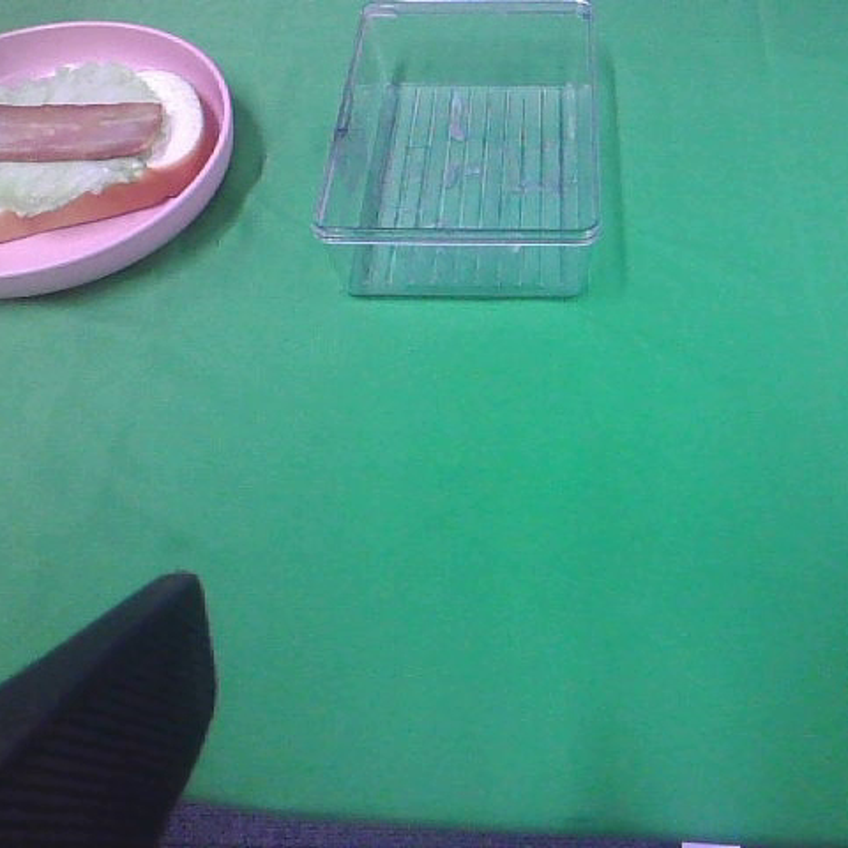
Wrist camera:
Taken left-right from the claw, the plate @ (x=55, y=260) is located 21.5cm left.
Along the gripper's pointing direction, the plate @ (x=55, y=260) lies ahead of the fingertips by 32.2cm.
